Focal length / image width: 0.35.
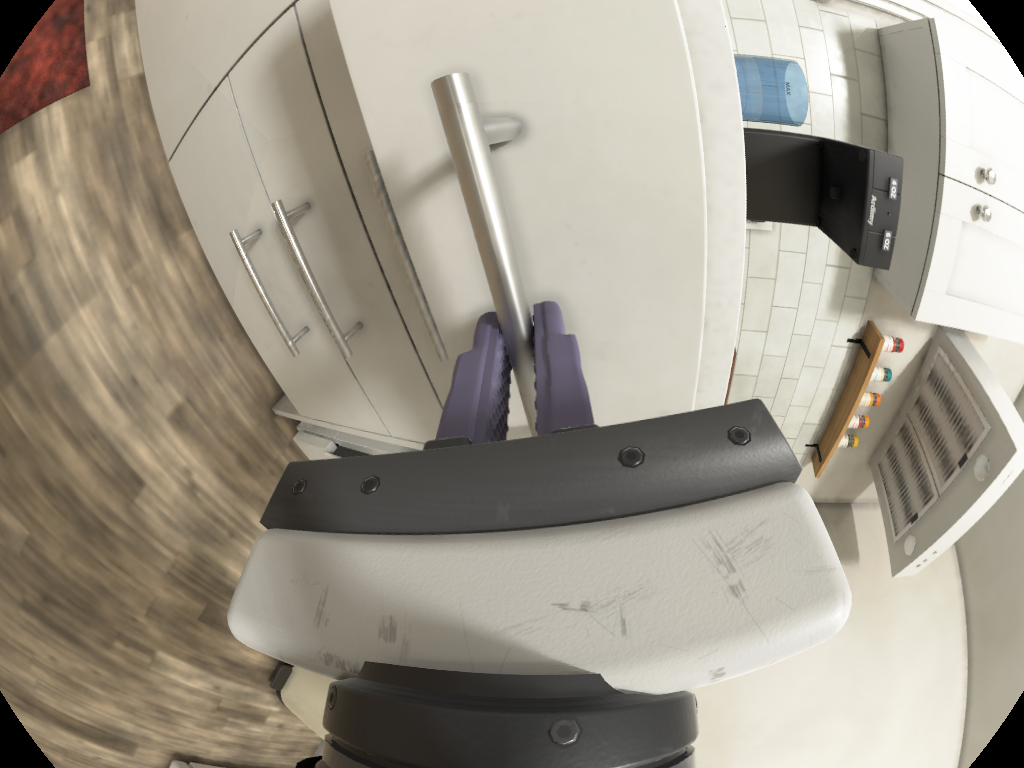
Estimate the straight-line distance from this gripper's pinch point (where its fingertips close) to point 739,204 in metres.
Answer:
0.149

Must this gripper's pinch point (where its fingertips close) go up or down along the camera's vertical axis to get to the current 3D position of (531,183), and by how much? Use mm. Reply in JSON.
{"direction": "up", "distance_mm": 57}

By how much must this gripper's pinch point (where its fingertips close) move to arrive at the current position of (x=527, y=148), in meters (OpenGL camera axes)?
(0.002, 0.068, 0.031)

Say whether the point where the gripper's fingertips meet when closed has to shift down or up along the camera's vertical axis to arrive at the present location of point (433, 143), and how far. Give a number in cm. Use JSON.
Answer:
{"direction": "up", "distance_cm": 8.0}

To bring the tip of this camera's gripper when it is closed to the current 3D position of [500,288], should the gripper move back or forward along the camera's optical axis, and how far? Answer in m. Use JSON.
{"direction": "back", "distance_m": 0.033}

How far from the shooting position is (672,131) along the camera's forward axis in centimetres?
9.6

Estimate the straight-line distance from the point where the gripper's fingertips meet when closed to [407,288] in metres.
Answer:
0.239

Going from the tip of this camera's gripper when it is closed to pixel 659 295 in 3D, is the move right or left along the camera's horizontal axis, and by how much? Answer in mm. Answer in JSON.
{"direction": "right", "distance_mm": 59}

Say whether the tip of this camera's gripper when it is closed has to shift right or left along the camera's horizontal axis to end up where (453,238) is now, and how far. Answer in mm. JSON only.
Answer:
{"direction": "left", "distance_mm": 32}

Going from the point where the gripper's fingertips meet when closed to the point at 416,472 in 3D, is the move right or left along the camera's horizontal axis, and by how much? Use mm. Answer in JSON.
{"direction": "left", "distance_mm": 23}

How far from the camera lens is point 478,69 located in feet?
0.332

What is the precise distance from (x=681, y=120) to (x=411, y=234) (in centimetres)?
13.3

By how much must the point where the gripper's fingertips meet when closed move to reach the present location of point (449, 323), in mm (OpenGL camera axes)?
(-39, 10, -46)

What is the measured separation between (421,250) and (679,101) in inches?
5.35

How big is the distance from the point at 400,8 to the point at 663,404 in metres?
0.230

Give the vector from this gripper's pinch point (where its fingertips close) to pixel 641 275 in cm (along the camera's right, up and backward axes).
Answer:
(5.0, 2.1, 1.2)

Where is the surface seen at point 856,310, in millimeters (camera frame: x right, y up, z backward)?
(875, 187, -601)

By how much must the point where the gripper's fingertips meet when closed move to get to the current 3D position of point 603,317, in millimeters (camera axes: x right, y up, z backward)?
(38, 6, -9)

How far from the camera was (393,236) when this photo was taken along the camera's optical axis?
0.259 m

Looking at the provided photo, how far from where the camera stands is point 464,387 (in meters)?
0.108
